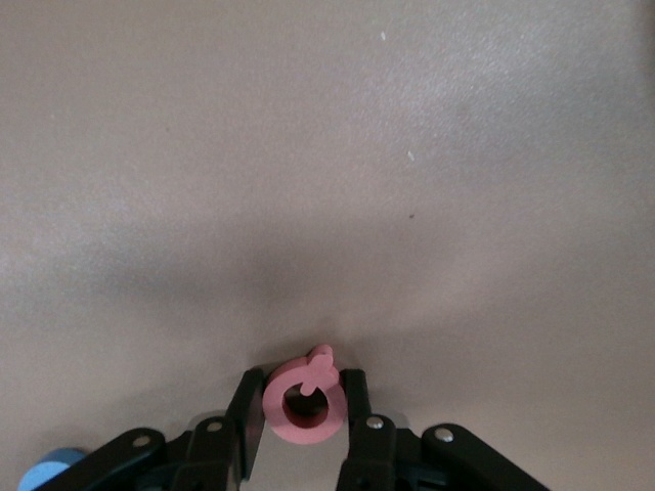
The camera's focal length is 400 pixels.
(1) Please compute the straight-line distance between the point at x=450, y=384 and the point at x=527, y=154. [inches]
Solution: approx 3.6 in
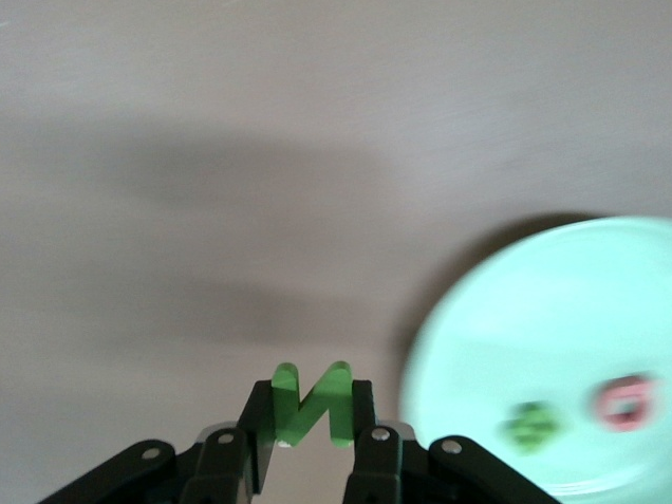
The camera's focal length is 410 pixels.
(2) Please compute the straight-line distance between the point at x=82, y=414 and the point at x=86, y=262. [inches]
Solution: approx 4.0 in
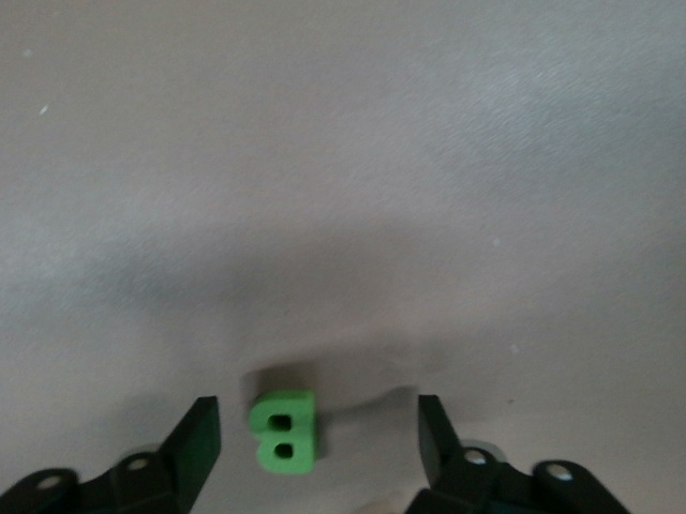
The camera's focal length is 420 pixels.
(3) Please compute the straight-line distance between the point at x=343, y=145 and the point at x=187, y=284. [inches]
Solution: approx 3.2 in
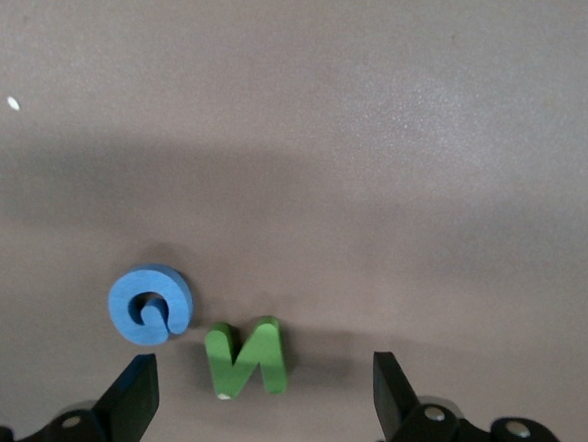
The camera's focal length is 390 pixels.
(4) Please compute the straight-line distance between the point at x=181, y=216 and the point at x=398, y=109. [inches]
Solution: approx 3.7 in
